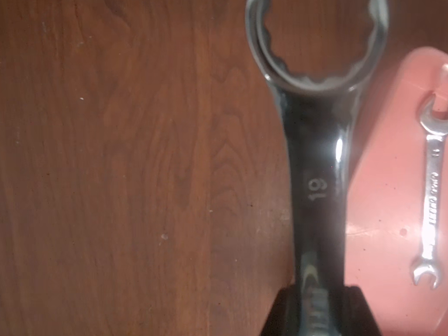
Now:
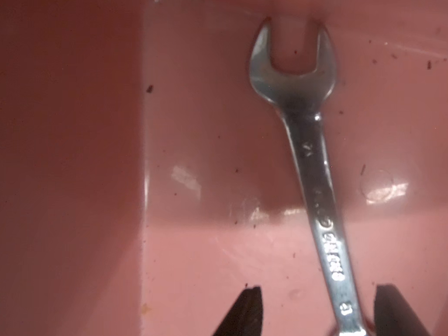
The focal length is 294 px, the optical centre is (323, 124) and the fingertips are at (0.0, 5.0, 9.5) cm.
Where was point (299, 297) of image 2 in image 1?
[404, 234]
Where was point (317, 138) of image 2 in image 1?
[441, 148]
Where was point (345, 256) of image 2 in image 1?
[432, 212]
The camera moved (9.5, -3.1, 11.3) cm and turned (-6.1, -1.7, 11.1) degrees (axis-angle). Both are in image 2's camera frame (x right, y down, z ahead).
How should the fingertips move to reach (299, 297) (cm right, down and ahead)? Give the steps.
Same point in image 1: (404, 234)
Lens distortion: small
With the camera's turn undone = (404, 234) rotated by (6.1, 1.7, -11.1) degrees = (427, 183)
Shift in x = 427 - 299 = 128 px
Pixels from centre = 427 - 323 = 104 px
Depth = (focal length × move right - pixels from centre × move ahead) / shift = (294 × 9.5 - 104 × 11.3) / 128 = (2793 - 1175.2) / 128 = 1617.8 / 128 = 12.6 cm
Right of the camera ≈ -1.0 cm
Down from the camera ≈ 7.0 cm
Offset = (right, down, depth) - fingertips = (-1.0, 7.0, 12.6) - (0.0, 5.0, 9.5) = (-1.0, 2.0, 3.1) cm
Would the fingertips close on that exact spot? no
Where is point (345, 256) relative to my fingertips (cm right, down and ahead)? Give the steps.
Same point in image 1: (432, 212)
Lens distortion: small
With the camera's turn undone = (432, 212) rotated by (6.1, 1.7, -11.1) degrees = (451, 157)
Shift in x = 451 - 345 = 106 px
Pixels from centre = 451 - 323 = 128 px
Depth = (focal length × move right - pixels from centre × move ahead) / shift = (294 × 9.5 - 128 × 11.3) / 106 = (2793 - 1446.4) / 106 = 1346.6 / 106 = 12.7 cm
Right of the camera ≈ 1.0 cm
Down from the camera ≈ 5.3 cm
Offset = (right, down, depth) - fingertips = (1.0, 5.3, 12.7) - (0.0, 5.0, 9.5) = (1.0, 0.3, 3.2) cm
Would the fingertips close on that exact spot? no
